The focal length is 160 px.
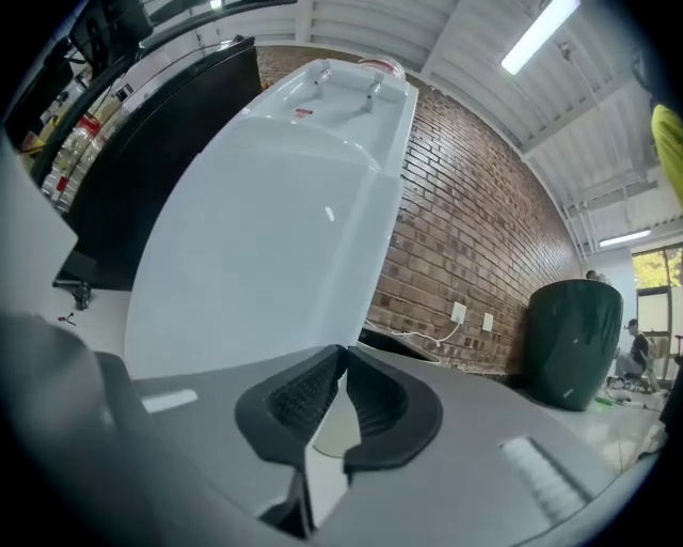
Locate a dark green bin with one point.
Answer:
[571,342]

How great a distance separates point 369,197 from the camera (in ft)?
0.620

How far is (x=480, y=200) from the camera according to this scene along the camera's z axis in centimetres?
75.2

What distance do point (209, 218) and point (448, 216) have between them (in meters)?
0.890

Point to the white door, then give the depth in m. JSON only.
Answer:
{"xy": [266, 255], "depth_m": 0.164}

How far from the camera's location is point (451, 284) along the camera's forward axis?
0.645m

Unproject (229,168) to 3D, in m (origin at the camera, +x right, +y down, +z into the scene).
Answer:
(-0.149, -0.135, 0.169)

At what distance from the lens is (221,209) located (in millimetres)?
162

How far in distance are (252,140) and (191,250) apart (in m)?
0.171

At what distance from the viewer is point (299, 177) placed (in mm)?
180

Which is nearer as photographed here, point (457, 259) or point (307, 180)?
point (307, 180)

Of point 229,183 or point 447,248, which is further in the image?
point 447,248

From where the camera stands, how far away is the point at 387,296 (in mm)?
593

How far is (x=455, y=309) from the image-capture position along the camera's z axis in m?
0.631

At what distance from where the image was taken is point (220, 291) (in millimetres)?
153

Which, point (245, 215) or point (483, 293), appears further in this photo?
point (483, 293)

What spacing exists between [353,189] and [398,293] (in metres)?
0.500

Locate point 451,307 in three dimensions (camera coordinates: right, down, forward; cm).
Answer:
(49.5, 16.9, 63.2)

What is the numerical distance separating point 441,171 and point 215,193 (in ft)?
3.290
